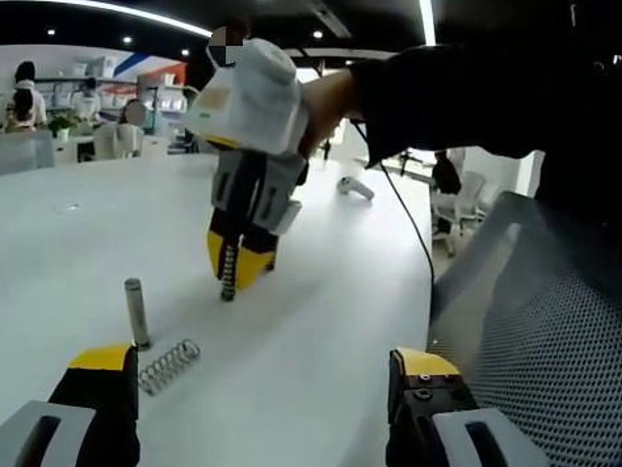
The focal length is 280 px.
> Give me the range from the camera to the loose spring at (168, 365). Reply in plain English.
Somewhere near 163 millimeters.
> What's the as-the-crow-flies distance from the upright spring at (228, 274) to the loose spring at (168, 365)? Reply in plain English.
approx 106 millimeters
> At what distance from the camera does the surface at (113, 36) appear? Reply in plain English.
Around 2675 millimeters.
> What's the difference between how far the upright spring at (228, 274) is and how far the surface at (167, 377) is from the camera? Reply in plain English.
Depth difference is 96 millimeters.
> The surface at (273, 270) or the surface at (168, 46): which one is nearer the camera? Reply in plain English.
The surface at (273, 270), by the look of it.
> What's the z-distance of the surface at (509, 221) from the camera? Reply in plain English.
274 millimeters from the camera.
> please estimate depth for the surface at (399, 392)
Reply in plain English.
Its depth is about 86 millimeters.
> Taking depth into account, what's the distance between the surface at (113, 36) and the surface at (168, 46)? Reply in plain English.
It's about 1017 millimeters.
